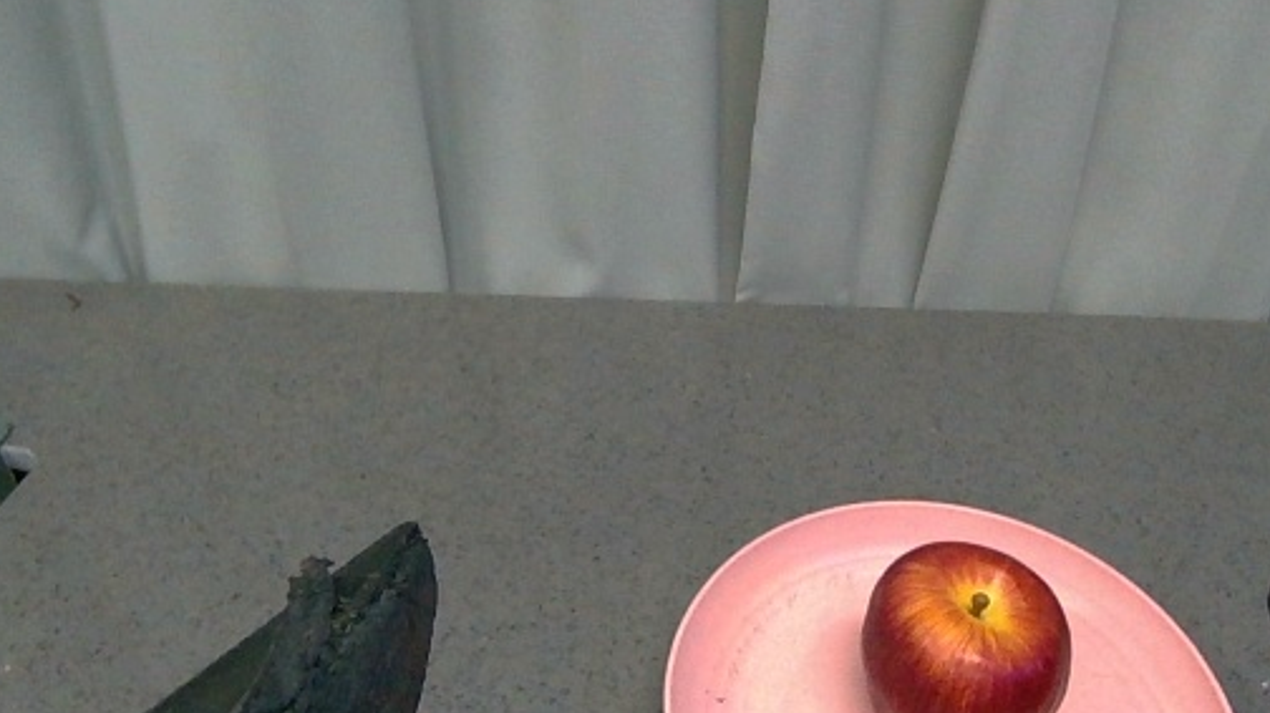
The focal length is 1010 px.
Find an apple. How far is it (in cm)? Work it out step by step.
Pixel: (963, 633)
Opposite edges: (863, 656), (1069, 656)
Size in pixels = 1069 − 863 = 206 px
Real size ≈ 7.6 cm
Distance = focal length × real size ÷ size in pixels = 1010 × 7.6 ÷ 206 = 37.3 cm
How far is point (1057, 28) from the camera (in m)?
0.601
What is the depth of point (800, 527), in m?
0.469
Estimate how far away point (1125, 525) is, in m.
0.533
